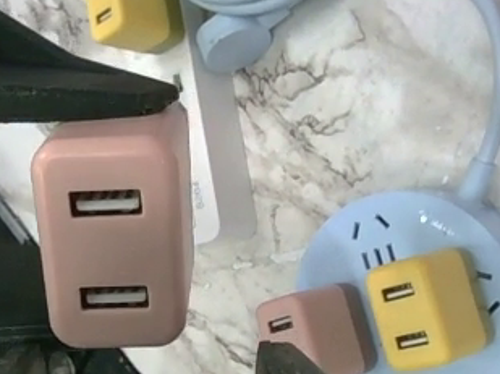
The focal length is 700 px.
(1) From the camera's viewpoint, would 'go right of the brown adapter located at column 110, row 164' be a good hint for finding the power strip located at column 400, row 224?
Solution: yes
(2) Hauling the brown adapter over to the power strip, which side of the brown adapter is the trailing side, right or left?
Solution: left
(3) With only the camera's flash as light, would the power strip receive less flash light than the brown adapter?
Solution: yes
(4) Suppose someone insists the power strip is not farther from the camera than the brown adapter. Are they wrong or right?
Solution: wrong
